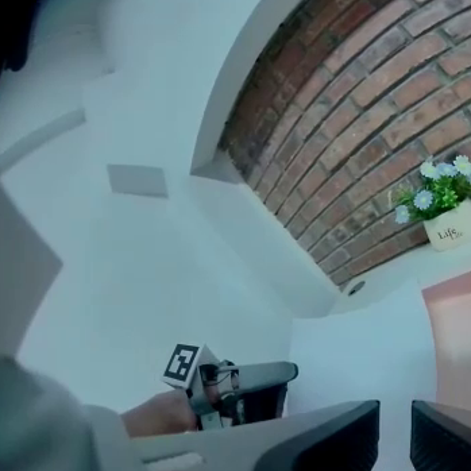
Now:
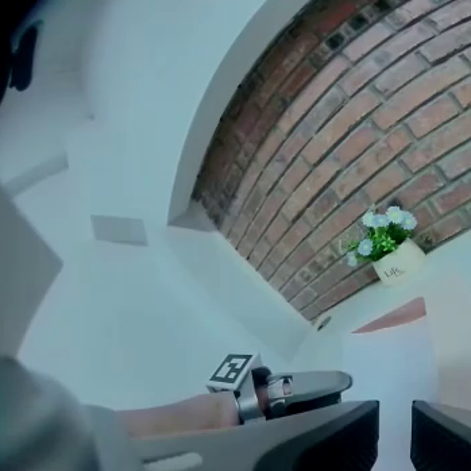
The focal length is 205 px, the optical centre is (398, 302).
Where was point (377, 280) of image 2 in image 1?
[425, 242]
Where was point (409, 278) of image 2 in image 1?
[466, 243]
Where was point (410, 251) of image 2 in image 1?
[470, 212]
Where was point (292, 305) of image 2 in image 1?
[320, 267]
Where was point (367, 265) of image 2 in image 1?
[416, 224]
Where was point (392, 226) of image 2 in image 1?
[458, 177]
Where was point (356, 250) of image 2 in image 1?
[412, 203]
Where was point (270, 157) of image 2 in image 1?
[313, 98]
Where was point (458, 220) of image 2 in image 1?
out of view
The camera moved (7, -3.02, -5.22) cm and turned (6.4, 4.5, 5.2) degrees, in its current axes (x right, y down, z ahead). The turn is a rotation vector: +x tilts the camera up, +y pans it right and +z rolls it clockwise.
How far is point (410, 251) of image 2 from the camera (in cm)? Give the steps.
Match in image 1: (470, 212)
Lens distortion: too large to triangulate
Estimated depth ≈ 45.3 cm
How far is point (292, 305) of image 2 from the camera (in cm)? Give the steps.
Match in image 1: (320, 267)
Lens distortion: too large to triangulate
Estimated depth ≈ 76.3 cm
